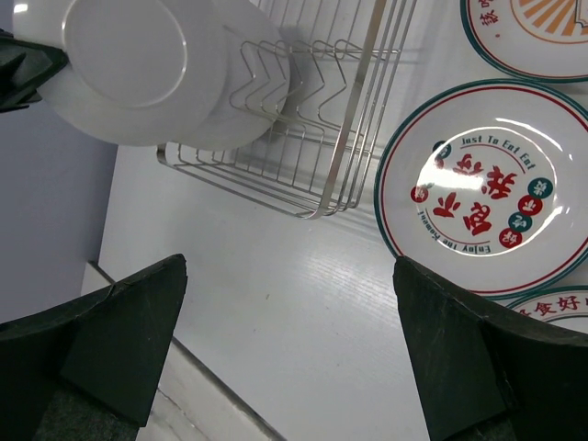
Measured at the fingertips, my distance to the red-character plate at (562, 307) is 26 cm.
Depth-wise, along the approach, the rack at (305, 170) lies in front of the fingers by 28 cm.
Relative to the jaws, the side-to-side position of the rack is 1 cm to the right.
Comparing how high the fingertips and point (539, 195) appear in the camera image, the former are lower.
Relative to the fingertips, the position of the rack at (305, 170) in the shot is higher.
